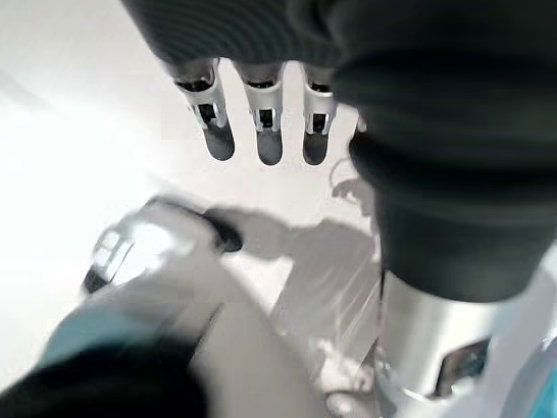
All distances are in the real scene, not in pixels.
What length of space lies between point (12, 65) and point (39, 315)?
1.489ft

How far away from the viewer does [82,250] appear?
61.5 cm

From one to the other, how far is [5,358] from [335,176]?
76.1 centimetres

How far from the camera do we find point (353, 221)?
0.756 m

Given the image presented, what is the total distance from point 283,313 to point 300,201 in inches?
10.69

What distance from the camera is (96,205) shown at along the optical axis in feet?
2.061

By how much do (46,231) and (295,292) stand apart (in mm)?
515

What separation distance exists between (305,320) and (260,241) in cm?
22.3

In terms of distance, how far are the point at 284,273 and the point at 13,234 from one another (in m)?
0.528

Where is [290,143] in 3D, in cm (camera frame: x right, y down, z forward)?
(2.8, -14.9, 74.7)

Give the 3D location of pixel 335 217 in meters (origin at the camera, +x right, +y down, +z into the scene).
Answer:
(0.137, 0.021, 0.751)

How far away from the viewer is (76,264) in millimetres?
611

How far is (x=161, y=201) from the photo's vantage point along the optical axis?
66.1cm

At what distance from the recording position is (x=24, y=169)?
610mm

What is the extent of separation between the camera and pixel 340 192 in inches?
29.68

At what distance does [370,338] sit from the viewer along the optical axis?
29.57 inches

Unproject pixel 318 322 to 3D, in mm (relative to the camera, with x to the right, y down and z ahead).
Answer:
(99, 278, 737)

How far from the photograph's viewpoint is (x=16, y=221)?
602 millimetres
